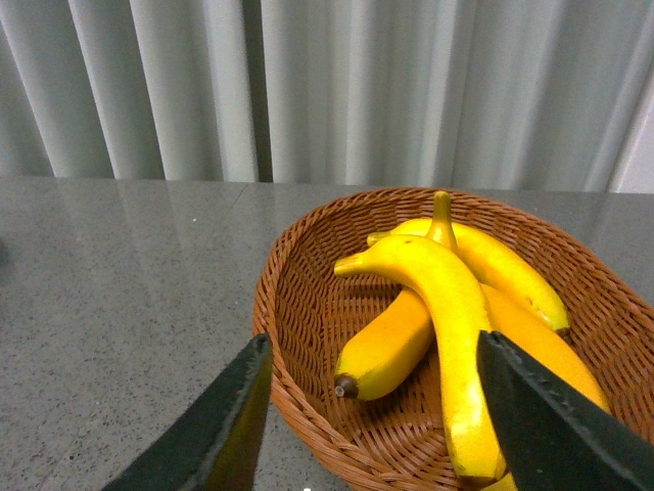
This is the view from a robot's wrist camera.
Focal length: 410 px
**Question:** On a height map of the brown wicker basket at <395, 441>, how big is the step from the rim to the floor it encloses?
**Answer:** ~0.055 metres.

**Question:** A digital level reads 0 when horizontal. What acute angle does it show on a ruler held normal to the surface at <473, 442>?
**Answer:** ~52°.

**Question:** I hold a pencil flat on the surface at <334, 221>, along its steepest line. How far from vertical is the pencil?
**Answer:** ~14°.

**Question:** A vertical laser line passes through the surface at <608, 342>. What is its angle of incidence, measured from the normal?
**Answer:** ~65°.

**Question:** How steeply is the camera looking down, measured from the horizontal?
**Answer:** ~29°.

